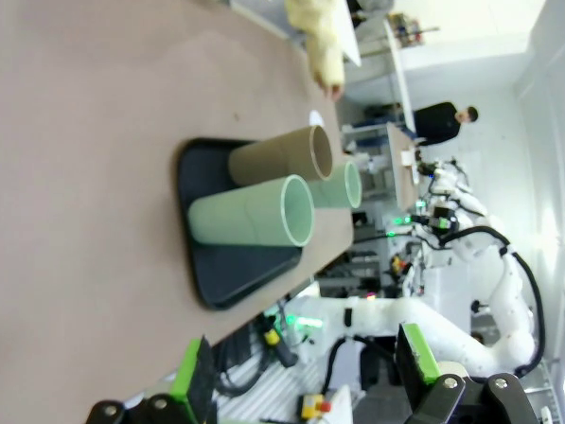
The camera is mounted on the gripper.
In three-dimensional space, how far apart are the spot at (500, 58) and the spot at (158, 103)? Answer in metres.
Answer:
3.84
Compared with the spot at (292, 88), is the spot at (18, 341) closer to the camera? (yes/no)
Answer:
yes
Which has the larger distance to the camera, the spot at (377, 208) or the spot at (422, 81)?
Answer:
spot at (422, 81)
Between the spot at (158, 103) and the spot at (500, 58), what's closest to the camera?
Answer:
spot at (158, 103)
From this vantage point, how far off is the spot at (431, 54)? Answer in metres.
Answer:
3.12
